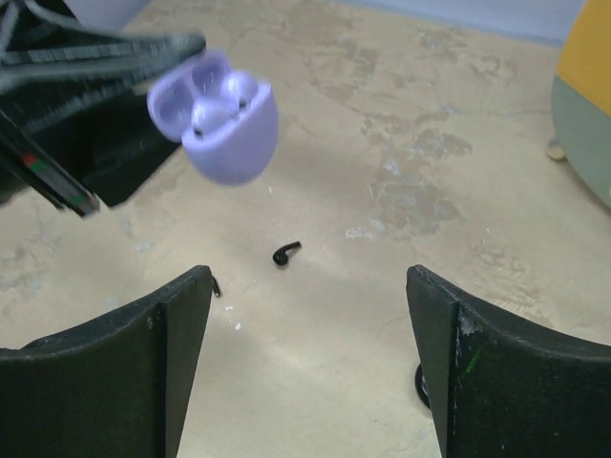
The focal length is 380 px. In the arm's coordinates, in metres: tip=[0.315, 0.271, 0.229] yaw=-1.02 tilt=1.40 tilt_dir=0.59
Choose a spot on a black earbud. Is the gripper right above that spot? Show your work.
Black earbud: pixel (281, 257)
Where the gripper would land: (354, 364)
Error right in the image ≈ -0.066 m
Error up in the image ≈ 0.104 m
Image right, in the arm's axes = (cos(yaw), sin(yaw)) = (cos(-1.02), sin(-1.02)) = (0.523, -0.852)
Image up, in the arm's axes = (-sin(yaw), cos(yaw)) = (0.852, 0.523)
Move = error right * image right + error up * image up = -0.066 * (0.523, -0.852) + 0.104 * (0.852, 0.523) = (0.054, 0.111) m
New position = tip + move = (0.315, 0.271) + (0.054, 0.111) = (0.369, 0.382) m
Length of the move = sqrt(0.054^2 + 0.111^2) = 0.123 m
Lined up (within 0.02 m)? 0.123 >= 0.02, so no
